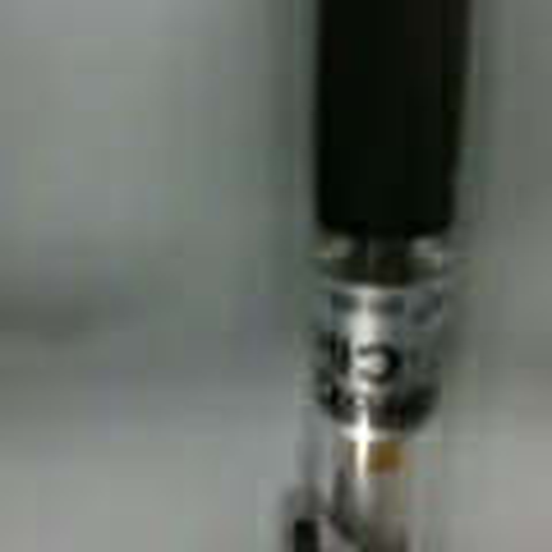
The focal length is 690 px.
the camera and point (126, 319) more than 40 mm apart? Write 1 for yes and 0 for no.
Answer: 1
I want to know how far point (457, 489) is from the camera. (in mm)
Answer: Depth: 79 mm.
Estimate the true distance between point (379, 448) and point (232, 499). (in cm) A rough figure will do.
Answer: It comes to 3 cm.
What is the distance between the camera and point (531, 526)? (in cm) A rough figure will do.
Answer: It's about 8 cm away.
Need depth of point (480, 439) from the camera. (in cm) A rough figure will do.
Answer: That's 8 cm.
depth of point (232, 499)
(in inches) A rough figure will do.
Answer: About 3 in from the camera.
